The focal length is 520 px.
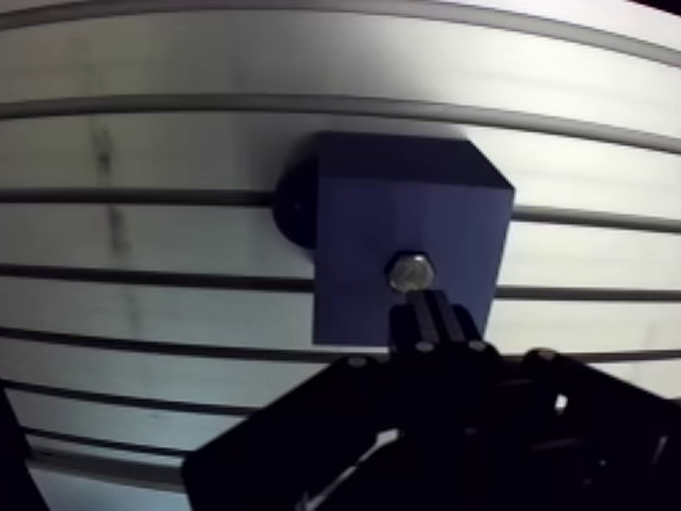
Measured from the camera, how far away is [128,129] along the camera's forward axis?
0.799 ft

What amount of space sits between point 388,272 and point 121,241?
157 millimetres

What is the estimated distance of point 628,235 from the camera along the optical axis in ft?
0.91

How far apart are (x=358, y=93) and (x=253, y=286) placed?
0.400 ft

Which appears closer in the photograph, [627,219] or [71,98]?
[71,98]

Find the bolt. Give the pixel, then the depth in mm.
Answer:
[411, 272], 199 mm

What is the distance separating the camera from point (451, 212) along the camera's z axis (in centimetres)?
19.3

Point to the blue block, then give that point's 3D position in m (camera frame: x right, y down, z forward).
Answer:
(366, 224), at (0.010, -0.011, 0.194)

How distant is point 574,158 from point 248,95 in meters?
0.17

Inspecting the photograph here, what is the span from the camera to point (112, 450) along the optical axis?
354mm

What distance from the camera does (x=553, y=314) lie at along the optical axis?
30.1cm

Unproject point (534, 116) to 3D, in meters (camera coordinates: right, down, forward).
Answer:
(0.101, -0.072, 0.251)

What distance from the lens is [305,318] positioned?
0.978 feet

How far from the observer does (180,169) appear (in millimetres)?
254

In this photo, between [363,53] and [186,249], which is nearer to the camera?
[363,53]

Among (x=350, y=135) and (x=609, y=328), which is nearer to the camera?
(x=350, y=135)

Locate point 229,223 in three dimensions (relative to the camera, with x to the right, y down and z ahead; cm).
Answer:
(-5.8, -1.7, 27.0)

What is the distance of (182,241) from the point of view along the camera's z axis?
0.27 metres

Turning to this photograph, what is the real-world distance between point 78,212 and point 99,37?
98 millimetres
